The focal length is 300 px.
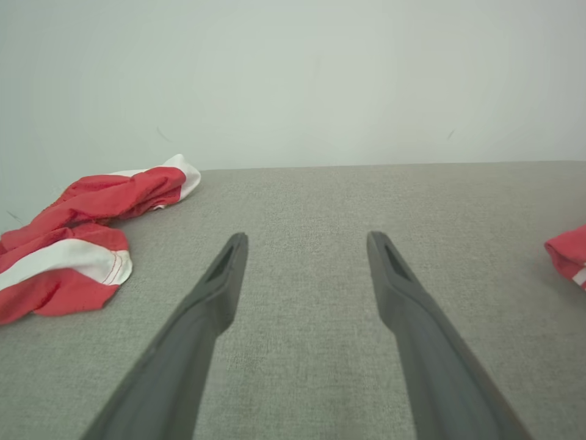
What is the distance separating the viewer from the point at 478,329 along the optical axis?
193mm

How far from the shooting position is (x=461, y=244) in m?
0.260

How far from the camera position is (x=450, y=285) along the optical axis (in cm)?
22.4

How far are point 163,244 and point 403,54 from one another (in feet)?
1.653

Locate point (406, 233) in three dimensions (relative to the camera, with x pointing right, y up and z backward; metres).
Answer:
(0.107, -0.013, -0.278)

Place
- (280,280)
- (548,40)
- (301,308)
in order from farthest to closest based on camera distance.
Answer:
1. (548,40)
2. (280,280)
3. (301,308)

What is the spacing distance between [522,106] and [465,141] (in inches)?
4.60

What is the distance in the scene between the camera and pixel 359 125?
586mm

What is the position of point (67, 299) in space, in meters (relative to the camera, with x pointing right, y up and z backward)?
(-0.183, -0.065, -0.238)

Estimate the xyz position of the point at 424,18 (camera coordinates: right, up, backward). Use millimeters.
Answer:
(221, 339, -494)

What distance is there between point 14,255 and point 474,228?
0.430 meters

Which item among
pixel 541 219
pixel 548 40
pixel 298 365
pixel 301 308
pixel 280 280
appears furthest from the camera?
pixel 548 40

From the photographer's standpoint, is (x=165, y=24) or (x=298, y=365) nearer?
(x=298, y=365)

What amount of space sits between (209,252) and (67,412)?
0.151 m

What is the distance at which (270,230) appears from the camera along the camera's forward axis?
0.994ft

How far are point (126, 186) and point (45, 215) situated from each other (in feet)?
0.273

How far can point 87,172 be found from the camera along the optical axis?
0.674 m

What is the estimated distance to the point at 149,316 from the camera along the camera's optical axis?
22.7cm

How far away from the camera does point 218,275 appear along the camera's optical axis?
90 millimetres

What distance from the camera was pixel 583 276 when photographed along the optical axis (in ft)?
0.649

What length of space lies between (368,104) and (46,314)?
56.1 cm

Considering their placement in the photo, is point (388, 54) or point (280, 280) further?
point (388, 54)
